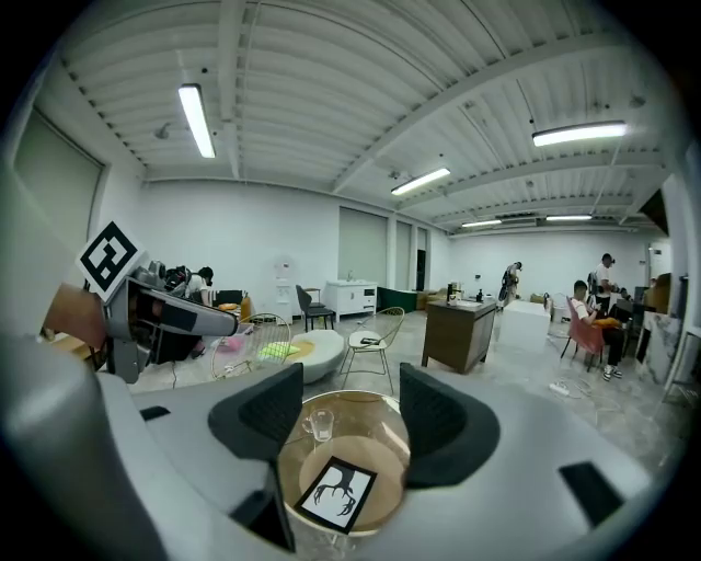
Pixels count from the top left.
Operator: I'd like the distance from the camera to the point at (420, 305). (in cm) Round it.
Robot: 413 cm
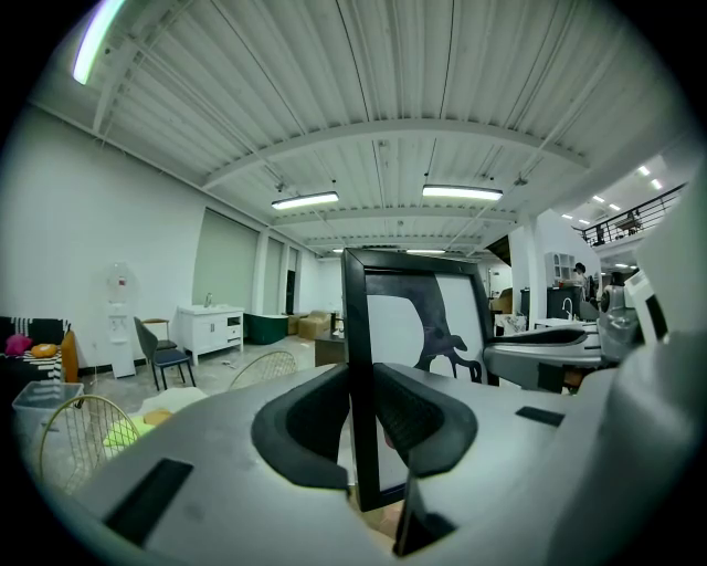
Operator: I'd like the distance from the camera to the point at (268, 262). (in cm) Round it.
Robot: 387 cm
